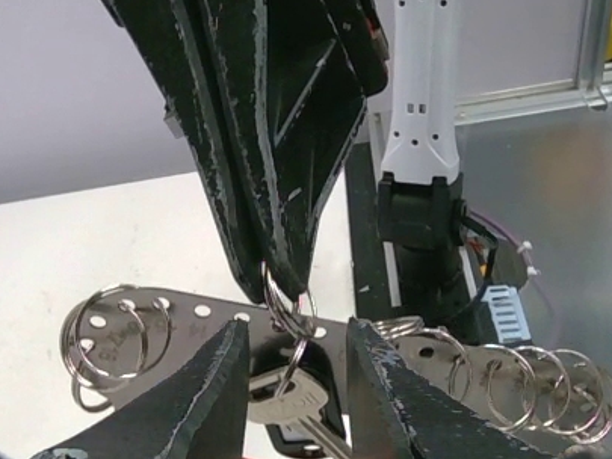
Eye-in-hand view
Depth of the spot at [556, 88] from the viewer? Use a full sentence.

The spot at [556, 88] has a depth from the camera of 876 mm.

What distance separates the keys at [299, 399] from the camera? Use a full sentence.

Relative to the camera, the keys at [299, 399] sit at a depth of 161 mm.

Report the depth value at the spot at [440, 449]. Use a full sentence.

The scene depth at the spot at [440, 449] is 76 mm.

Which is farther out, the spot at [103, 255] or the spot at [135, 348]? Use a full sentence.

Measured from the camera, the farther of the spot at [103, 255] and the spot at [135, 348] is the spot at [103, 255].

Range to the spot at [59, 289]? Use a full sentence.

The spot at [59, 289] lies at roughly 787 mm from the camera.

